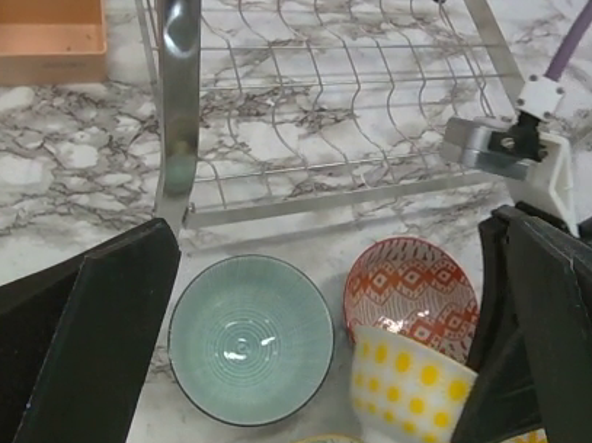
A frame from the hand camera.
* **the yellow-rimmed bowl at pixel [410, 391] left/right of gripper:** Right
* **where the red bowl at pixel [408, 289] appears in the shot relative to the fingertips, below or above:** Below
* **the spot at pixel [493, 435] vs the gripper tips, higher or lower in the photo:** Lower
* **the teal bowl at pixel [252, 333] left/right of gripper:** Left
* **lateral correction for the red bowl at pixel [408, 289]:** Right
